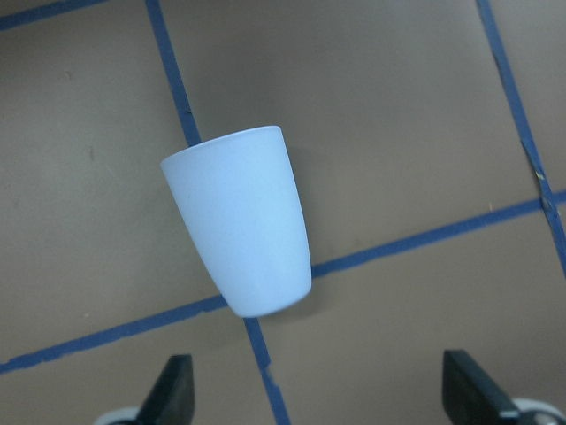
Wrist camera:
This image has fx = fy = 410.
For a straight-on approach to the cup located at (231,181), shift the end effector 4 cm to the left and 7 cm up.
The along-axis distance from the fingertips to the cup located at (231,181) works out to 7 cm.
